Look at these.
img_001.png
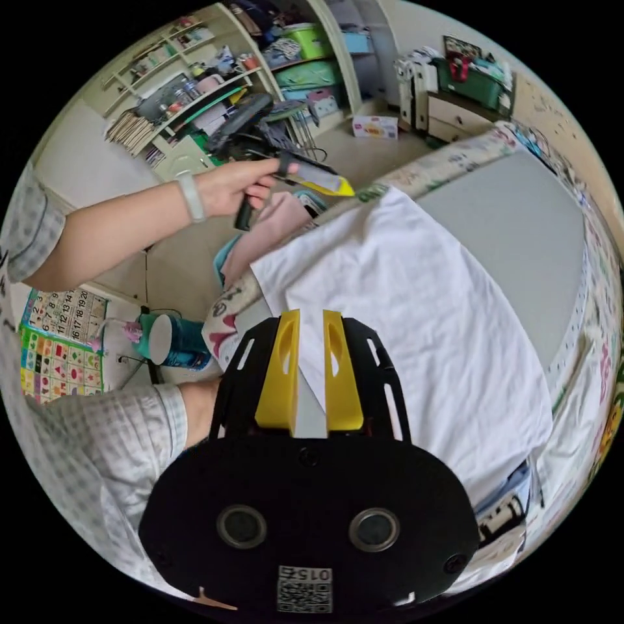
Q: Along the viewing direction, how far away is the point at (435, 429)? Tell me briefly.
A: Close to 21.4 centimetres.
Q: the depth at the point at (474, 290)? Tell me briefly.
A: 24.5 centimetres, roughly.
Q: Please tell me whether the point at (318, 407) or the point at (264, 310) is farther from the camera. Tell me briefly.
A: The point at (264, 310), by depth.
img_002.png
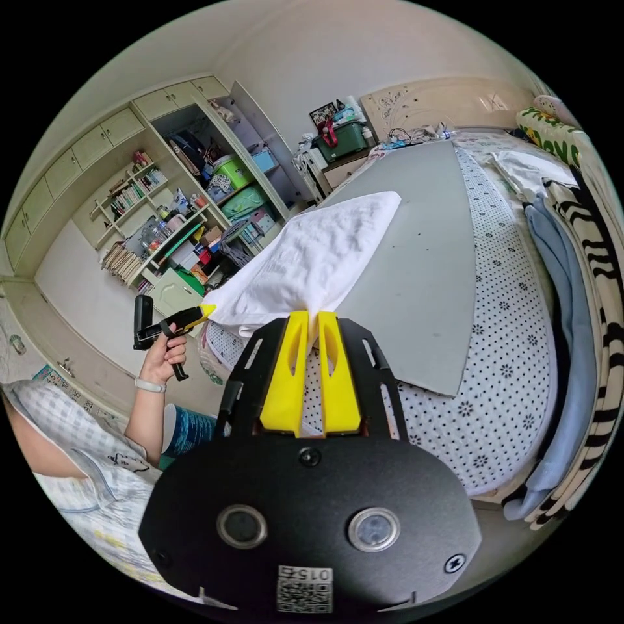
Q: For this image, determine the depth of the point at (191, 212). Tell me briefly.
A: Somewhere near 172.3 centimetres.
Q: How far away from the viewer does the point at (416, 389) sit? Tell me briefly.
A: Maybe 15.2 centimetres.
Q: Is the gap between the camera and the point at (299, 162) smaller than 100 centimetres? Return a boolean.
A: false
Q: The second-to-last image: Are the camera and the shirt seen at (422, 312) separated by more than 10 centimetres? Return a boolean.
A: true
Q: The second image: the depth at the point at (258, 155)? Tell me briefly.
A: Looks like 199.9 centimetres.
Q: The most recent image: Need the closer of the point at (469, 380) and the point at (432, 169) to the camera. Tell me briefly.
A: Pretty sure it's the point at (469, 380).
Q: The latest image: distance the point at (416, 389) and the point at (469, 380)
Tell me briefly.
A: ~5.3 centimetres
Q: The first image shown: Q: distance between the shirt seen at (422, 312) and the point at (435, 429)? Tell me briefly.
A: About 18.5 centimetres.
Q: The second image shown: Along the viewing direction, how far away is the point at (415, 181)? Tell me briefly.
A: It's about 43.8 centimetres away.
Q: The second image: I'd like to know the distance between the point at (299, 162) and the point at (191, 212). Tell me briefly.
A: approx 142.4 centimetres
